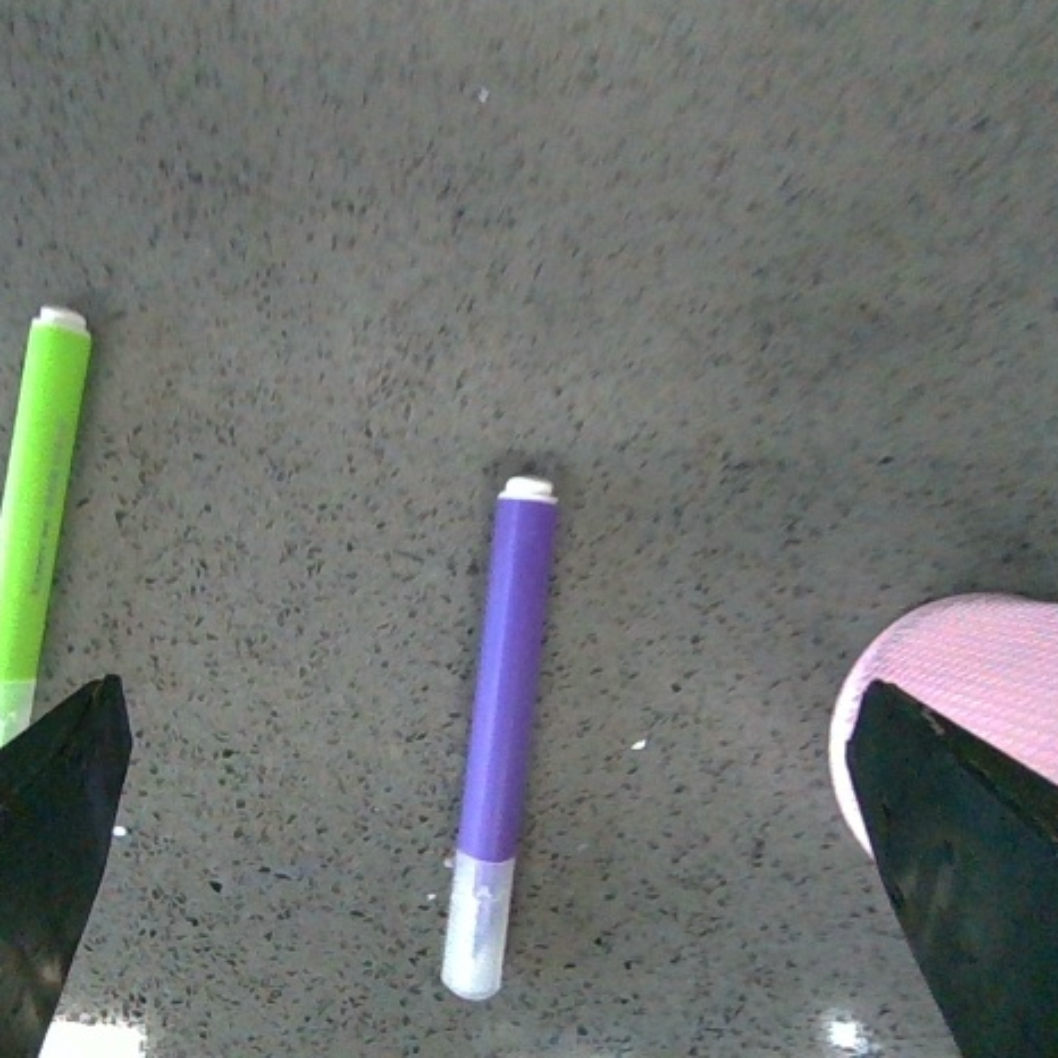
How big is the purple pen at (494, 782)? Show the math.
Actual size ≈ 12.9 cm
Edge pixels: (469, 997), (530, 478)
Apparent size = √((530 - 469)² + (997 - 478)²) = 523 px
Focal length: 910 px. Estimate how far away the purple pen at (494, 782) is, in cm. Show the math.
Depth = focal length × actual size / apparent size = 910 × 12.9 / 523 = 22.4 cm
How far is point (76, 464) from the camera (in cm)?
24.3
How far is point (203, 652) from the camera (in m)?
0.24
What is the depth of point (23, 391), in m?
0.23
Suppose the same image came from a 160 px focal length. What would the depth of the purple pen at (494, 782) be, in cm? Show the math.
Depth = focal length × actual size / apparent size = 160 × 12.9 / 523 = 3.9 cm
